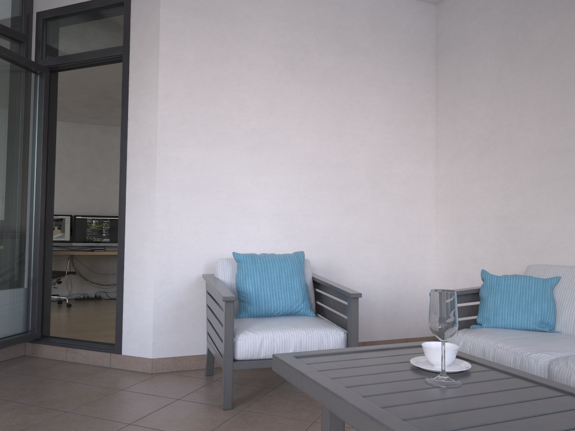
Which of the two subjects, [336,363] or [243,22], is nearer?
[336,363]

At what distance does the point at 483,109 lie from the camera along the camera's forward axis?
12.2 ft

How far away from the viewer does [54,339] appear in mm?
3652

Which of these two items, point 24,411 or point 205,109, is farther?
point 205,109

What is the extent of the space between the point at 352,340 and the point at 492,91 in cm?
213

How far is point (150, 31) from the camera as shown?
133 inches

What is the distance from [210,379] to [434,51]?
317 cm

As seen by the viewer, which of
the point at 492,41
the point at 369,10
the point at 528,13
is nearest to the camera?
the point at 528,13

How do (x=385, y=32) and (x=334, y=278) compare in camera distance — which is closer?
(x=334, y=278)

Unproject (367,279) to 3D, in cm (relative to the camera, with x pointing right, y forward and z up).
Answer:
(63, 390, -50)

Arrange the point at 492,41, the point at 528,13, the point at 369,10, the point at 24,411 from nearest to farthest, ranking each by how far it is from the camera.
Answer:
1. the point at 24,411
2. the point at 528,13
3. the point at 492,41
4. the point at 369,10

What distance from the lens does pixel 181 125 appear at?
3388 mm

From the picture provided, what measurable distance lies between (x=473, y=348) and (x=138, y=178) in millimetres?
2328

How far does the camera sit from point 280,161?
366 cm

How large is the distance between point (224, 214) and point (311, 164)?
77cm

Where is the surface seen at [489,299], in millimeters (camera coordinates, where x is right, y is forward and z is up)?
(1157, 2854, -484)

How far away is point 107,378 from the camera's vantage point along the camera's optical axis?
315 cm

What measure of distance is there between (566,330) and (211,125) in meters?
2.50

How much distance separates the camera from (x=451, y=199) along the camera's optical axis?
13.1ft

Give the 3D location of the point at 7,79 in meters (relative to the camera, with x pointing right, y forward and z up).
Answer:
(-1.91, 3.40, 0.92)

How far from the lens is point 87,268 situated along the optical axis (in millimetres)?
7617

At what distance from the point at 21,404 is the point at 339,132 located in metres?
2.73

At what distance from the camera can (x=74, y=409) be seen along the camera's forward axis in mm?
2591
